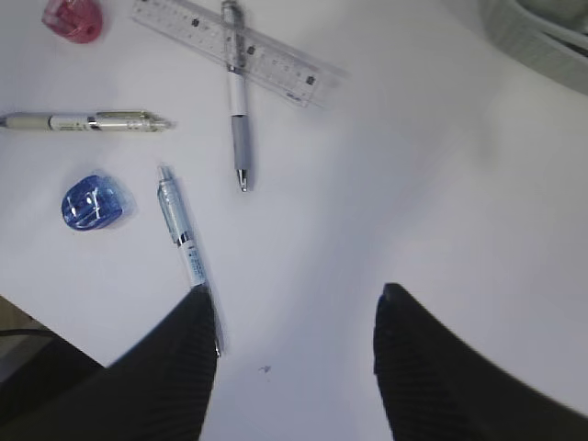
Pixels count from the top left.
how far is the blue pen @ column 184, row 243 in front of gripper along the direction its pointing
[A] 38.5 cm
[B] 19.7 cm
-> B
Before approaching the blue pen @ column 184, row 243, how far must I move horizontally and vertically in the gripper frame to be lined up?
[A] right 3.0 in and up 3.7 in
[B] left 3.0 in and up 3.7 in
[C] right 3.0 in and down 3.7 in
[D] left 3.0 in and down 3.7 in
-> D
